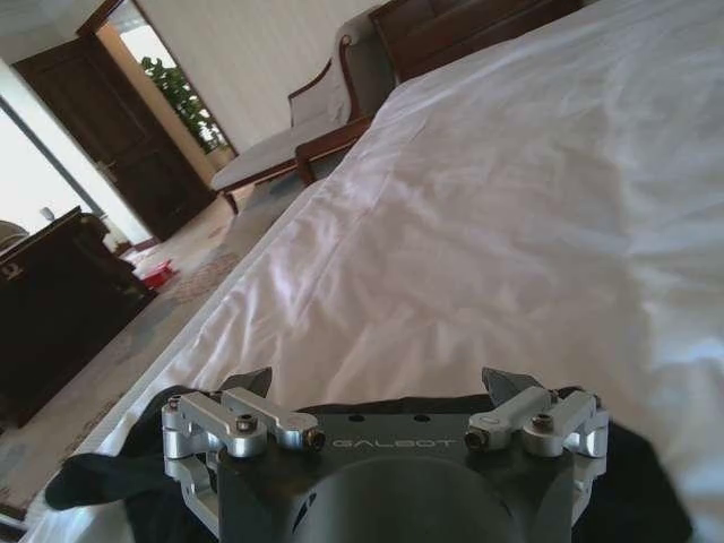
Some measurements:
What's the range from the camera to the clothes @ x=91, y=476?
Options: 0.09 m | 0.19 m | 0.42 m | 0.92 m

0.42 m

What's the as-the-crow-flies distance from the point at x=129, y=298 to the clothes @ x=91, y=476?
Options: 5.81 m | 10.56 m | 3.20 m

3.20 m

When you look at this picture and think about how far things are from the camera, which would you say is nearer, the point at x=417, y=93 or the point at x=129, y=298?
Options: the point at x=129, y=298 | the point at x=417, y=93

the point at x=417, y=93

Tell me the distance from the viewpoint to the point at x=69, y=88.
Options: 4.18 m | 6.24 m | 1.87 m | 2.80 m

4.18 m

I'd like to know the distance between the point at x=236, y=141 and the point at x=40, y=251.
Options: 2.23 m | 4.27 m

2.23 m

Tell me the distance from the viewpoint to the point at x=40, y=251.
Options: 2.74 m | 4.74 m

2.74 m

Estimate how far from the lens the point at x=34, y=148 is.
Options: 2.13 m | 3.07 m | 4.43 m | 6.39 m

4.43 m

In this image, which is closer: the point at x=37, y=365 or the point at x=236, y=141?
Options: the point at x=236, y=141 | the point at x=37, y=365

the point at x=37, y=365

